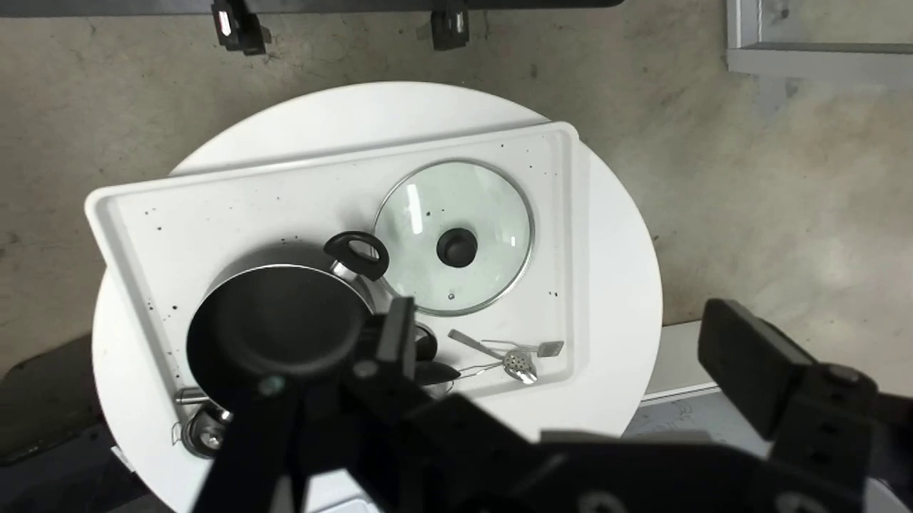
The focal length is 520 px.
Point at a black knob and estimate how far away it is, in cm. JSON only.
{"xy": [458, 244], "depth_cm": 76.4}
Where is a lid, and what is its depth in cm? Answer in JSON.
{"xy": [454, 216], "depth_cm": 76.5}
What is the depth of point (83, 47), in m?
1.265
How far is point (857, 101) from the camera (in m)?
1.656
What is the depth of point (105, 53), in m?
1.277
